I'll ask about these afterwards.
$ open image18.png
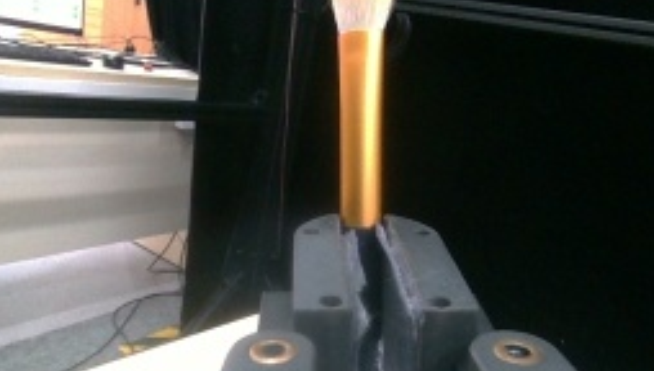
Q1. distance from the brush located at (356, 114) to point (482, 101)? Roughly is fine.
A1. Close to 1.1 m.

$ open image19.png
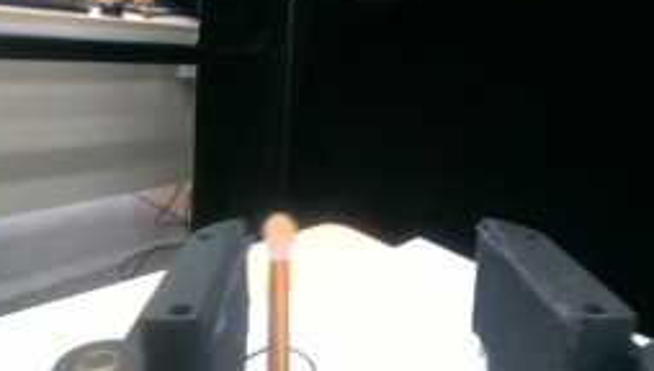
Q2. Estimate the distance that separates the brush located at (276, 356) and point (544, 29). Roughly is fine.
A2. The distance is about 1.0 m.

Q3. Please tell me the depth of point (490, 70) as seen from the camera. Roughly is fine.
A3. Approximately 1.1 m.

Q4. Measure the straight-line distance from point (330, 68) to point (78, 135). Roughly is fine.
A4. Around 0.7 m, point to point.

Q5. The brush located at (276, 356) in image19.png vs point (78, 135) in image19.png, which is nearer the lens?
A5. The brush located at (276, 356) in image19.png is nearer.

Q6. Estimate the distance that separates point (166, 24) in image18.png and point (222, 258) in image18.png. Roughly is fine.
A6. roughly 1.0 m

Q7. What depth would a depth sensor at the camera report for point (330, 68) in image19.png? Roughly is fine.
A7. About 1.3 m.

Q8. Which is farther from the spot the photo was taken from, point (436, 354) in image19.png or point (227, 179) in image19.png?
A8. Point (227, 179) in image19.png, I'd say.

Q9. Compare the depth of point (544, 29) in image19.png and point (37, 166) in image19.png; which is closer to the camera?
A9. Point (544, 29) in image19.png is closest.

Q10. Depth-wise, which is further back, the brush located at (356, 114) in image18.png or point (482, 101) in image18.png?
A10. Point (482, 101) in image18.png lies farther out.

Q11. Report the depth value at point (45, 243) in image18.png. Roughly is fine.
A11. 1.4 m from the camera.

